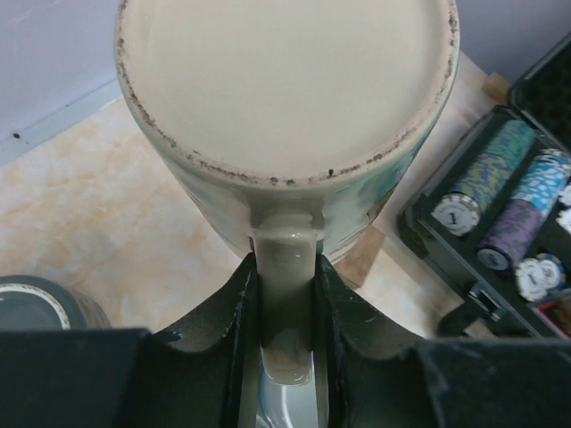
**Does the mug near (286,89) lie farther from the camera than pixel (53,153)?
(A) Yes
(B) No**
B

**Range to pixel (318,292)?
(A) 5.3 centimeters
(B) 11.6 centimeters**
B

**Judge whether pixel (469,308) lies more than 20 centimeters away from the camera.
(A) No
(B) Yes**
B

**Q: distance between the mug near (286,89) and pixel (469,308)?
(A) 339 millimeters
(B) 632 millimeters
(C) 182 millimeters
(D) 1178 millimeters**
A

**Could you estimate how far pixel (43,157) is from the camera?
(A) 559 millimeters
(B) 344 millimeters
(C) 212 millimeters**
B

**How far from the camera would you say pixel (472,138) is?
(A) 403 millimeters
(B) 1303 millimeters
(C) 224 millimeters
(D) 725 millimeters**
A

